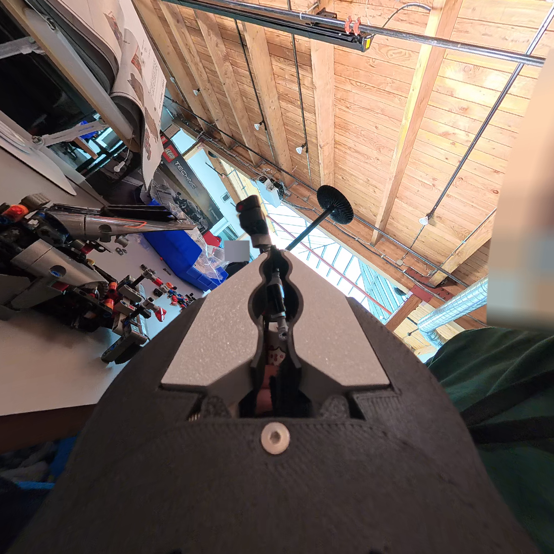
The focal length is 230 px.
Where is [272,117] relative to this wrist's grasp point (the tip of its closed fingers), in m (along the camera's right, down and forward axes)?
(-0.080, -2.827, 4.000)

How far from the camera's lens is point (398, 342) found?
0.08 m

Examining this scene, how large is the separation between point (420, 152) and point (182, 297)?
3389mm

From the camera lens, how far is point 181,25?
437.1 cm

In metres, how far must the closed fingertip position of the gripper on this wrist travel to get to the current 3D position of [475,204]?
3.60

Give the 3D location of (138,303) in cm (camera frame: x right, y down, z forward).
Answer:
(-15.3, 2.9, 25.7)

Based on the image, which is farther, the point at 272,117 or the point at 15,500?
the point at 272,117

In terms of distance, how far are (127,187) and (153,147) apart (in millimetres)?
161

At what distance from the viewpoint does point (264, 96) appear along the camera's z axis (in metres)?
3.79

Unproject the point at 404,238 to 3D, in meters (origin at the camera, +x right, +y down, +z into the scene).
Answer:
(2.301, -0.692, 4.208)

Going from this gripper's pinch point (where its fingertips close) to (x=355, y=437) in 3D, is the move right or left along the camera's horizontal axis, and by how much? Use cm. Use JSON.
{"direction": "right", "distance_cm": 1.6}

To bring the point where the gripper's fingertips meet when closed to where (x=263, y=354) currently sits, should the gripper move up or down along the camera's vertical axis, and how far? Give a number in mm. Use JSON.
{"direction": "down", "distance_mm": 42}

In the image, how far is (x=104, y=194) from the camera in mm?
667

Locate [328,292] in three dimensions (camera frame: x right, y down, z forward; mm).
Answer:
(22, 6, 98)

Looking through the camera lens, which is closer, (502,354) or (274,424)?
(274,424)

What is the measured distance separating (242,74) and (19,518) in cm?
565.4

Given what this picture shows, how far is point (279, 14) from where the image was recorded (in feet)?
7.69

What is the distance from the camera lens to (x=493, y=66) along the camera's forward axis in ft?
6.02

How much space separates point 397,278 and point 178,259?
445.7 centimetres

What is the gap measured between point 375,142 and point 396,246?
2.10m

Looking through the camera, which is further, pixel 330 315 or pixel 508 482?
pixel 508 482

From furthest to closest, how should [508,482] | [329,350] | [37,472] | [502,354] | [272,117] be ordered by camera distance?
[272,117]
[37,472]
[502,354]
[508,482]
[329,350]

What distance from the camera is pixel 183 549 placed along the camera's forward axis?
36 millimetres

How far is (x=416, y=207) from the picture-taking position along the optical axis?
11.322 feet

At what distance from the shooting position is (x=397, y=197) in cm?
360.7

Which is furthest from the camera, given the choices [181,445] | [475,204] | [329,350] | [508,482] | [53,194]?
[475,204]

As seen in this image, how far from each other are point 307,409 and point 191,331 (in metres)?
0.09
